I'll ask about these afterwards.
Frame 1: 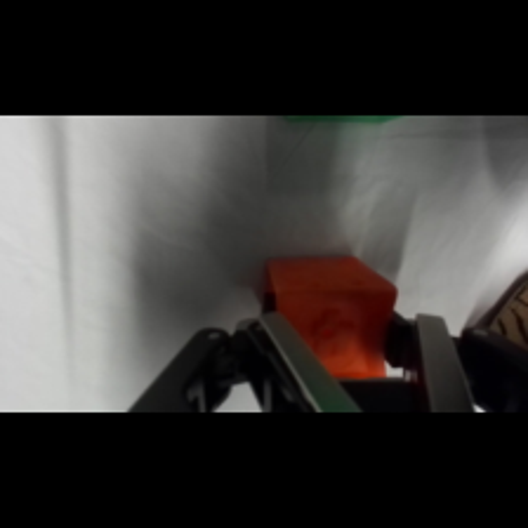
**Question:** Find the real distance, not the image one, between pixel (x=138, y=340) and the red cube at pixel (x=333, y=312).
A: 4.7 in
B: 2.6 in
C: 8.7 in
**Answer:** A: 4.7 in

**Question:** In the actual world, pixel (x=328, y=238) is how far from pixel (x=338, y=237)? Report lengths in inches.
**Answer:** 0.2 in

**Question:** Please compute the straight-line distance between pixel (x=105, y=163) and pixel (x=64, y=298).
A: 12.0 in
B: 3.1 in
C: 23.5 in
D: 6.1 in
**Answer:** B: 3.1 in

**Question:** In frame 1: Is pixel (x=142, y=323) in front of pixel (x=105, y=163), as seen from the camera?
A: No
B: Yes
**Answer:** A: No

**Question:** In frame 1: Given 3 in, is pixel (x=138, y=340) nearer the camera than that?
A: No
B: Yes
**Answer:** A: No

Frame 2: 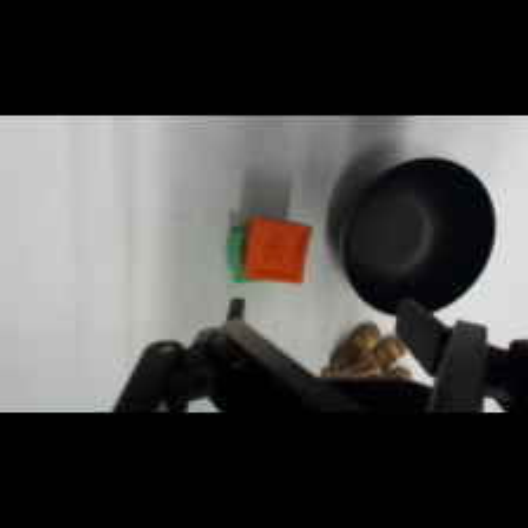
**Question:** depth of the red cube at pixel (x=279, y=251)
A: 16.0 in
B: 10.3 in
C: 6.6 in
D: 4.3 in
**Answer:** B: 10.3 in

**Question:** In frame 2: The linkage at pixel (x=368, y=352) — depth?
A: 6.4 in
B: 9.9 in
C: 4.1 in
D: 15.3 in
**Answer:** D: 15.3 in

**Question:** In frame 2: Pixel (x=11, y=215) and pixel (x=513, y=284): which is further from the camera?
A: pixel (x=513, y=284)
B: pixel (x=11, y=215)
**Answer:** A: pixel (x=513, y=284)

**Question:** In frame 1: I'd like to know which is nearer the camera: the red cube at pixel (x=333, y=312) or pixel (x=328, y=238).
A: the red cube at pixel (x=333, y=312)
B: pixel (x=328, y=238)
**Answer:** A: the red cube at pixel (x=333, y=312)

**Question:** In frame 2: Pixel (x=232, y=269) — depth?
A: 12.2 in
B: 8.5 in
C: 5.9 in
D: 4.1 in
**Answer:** A: 12.2 in

